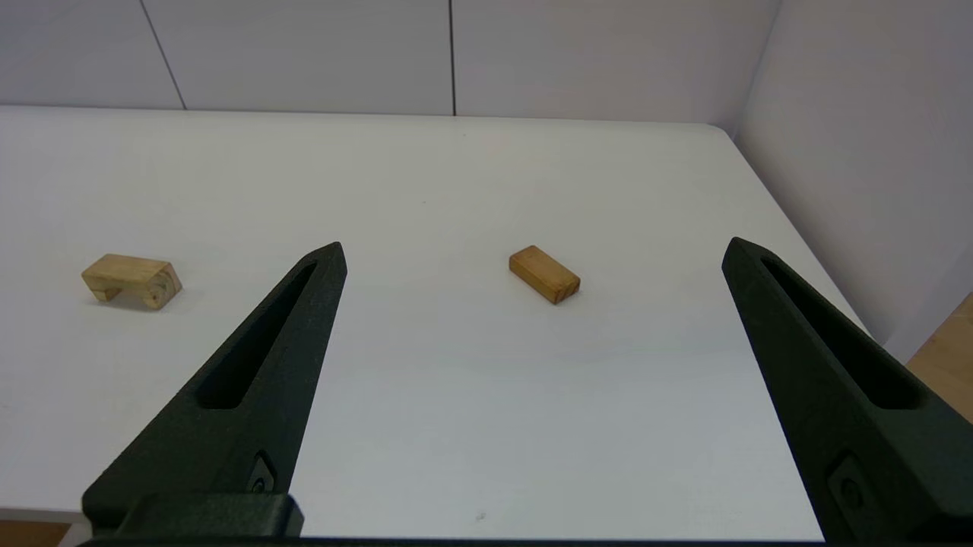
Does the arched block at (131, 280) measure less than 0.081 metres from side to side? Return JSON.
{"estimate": true}

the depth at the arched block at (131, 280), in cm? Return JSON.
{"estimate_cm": 41.1}

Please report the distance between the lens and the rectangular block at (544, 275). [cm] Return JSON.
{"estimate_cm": 43.2}

